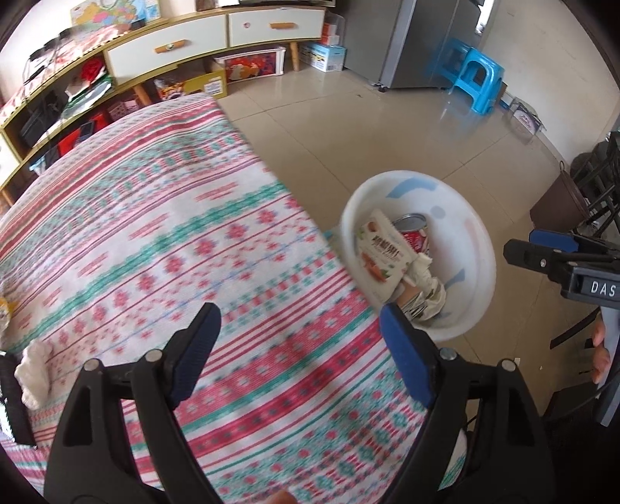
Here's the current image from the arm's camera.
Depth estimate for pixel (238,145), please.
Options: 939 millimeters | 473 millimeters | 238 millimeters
238 millimeters
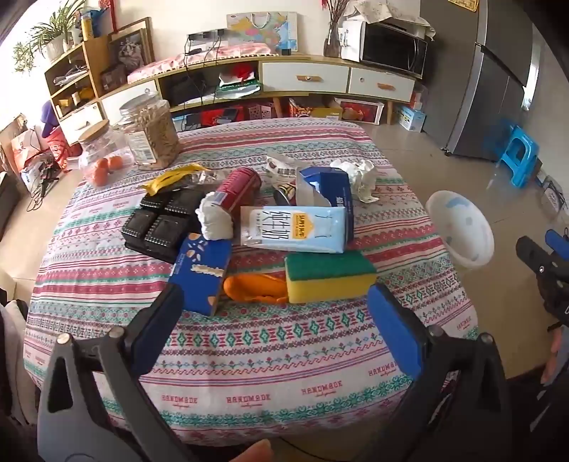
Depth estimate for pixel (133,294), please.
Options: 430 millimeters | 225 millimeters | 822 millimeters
225 millimeters
